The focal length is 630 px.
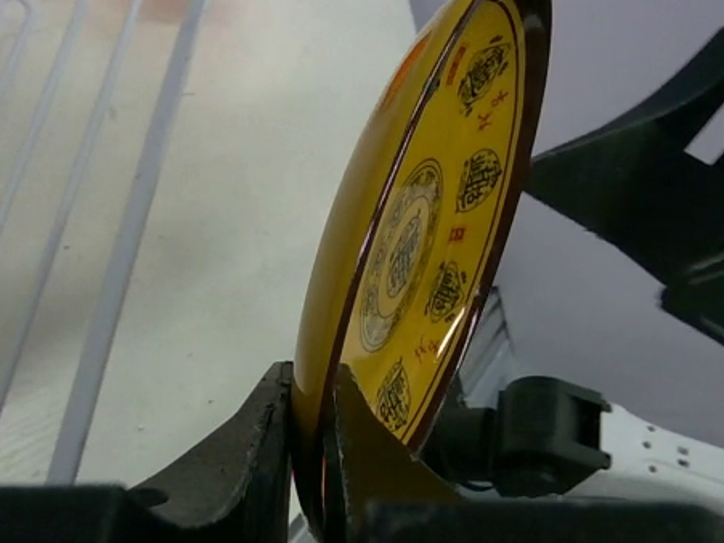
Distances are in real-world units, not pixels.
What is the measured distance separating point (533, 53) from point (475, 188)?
48 mm

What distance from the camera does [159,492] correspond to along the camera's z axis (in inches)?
2.92

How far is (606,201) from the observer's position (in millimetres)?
270

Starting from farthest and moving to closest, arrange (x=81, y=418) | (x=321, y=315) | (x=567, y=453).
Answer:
(x=567, y=453) > (x=81, y=418) > (x=321, y=315)

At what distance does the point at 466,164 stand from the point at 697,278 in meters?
0.08

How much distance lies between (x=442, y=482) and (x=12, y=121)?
0.887ft

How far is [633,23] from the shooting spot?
0.66 metres

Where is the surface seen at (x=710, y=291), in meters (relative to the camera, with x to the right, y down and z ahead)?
(0.106, 0.006, 0.192)

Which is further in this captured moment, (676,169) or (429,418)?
(676,169)

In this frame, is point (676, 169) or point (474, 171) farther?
point (676, 169)

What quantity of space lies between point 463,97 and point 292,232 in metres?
0.28

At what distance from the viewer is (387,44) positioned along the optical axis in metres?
0.63

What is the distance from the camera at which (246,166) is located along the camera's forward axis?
0.41m

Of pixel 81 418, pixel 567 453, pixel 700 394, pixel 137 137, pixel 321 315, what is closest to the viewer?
pixel 321 315

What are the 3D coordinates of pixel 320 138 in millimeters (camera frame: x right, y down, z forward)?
(-33, -104, 499)

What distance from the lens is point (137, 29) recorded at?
1.135ft

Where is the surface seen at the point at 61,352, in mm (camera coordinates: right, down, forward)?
(-136, 37, 276)

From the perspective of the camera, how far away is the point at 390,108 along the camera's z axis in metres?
0.11

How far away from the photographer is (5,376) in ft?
0.81

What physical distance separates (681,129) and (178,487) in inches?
10.25

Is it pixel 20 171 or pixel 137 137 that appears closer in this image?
pixel 20 171

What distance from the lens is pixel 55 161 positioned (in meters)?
0.29

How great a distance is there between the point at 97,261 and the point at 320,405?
0.22 meters
